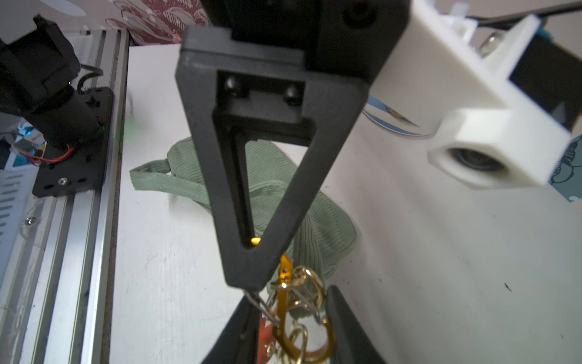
sensor-to-gold clip located at x=281, y=311 distance (inches)	3
